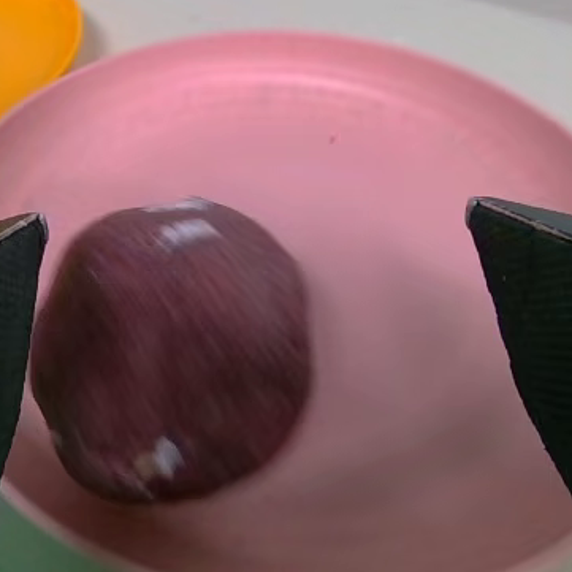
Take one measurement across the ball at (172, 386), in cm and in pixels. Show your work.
Physical size ≈ 6.0 cm
Opposite edges: (160, 205), (180, 499)
Size in the image = sqrt((180 - 160)^2 + (499 - 205)^2) = 295 px
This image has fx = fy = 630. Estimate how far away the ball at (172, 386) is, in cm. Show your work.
Depth = focal length * physical size / size in the image = 630 * 6.0 / 295 = 12.8 cm
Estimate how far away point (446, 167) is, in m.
0.21
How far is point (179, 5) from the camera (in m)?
0.32
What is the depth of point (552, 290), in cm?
7.9
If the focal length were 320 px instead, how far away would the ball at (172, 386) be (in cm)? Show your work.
Depth = focal length * physical size / size in the image = 320 * 6.0 / 295 = 6.5 cm
